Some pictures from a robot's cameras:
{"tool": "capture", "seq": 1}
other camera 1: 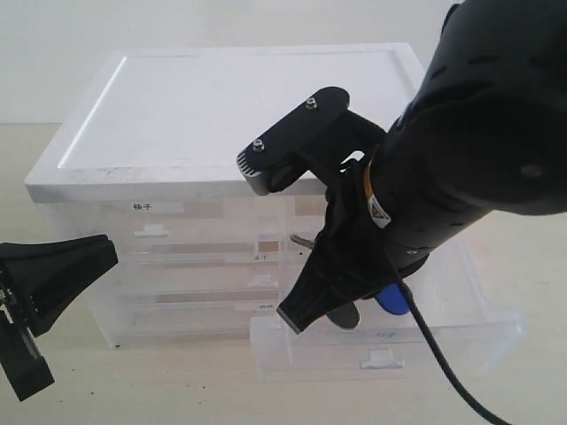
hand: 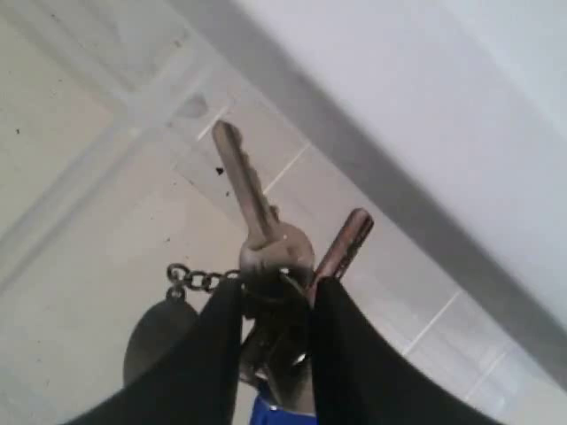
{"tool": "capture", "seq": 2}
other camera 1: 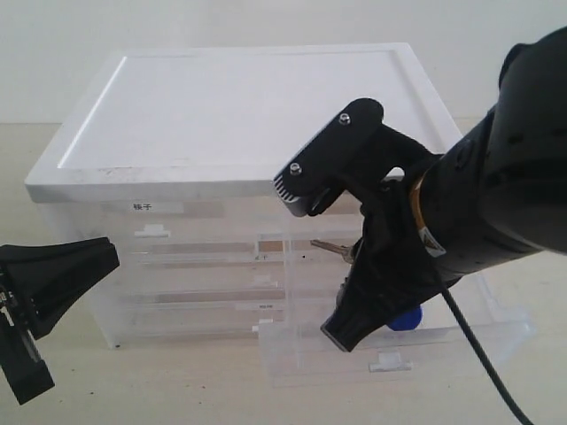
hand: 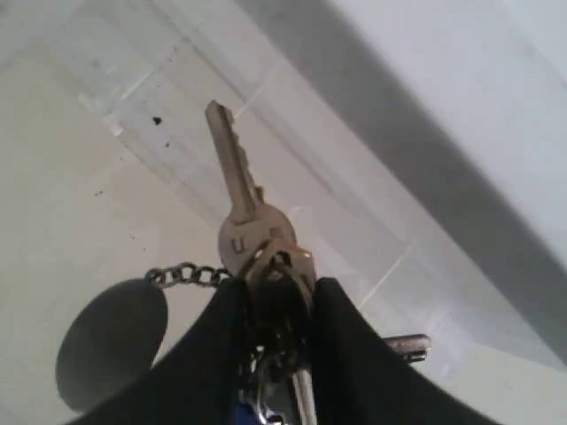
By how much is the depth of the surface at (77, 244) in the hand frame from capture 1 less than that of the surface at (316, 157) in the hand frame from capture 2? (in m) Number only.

0.045

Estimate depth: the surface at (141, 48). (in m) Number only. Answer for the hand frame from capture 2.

0.262

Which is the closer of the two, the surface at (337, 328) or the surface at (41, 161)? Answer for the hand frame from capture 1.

surface at (337, 328)

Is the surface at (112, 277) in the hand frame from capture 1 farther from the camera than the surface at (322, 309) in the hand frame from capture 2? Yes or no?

Yes

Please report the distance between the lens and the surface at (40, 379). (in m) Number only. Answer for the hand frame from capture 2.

0.229

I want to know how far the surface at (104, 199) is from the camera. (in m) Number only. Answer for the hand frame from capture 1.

0.252

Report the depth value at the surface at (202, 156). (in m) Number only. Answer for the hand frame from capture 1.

0.267

